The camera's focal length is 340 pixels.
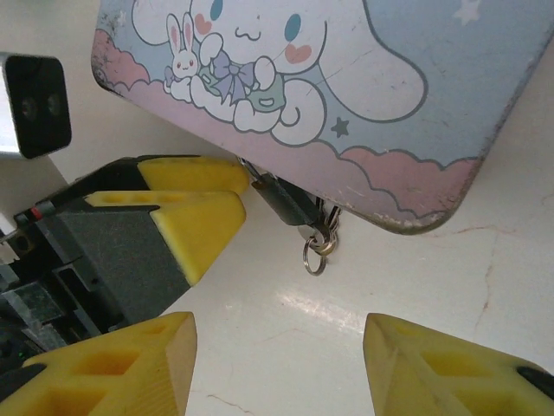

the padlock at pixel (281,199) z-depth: 166mm.
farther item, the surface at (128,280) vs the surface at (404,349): The surface at (128,280).
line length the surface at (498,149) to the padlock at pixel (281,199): 96mm.
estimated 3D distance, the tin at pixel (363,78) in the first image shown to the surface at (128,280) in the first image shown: 114mm.
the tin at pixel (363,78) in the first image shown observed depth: 95mm.
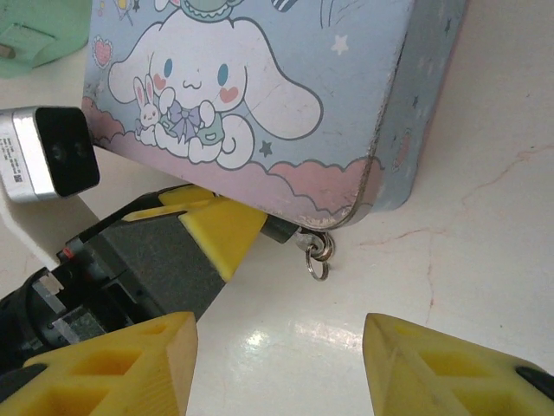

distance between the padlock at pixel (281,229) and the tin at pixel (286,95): 87mm.
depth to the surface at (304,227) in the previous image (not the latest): 193mm.
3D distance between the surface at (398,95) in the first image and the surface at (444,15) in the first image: 21mm.
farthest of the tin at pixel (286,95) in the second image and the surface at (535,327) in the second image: The surface at (535,327) in the second image.
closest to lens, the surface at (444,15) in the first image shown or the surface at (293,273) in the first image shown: The surface at (444,15) in the first image shown.
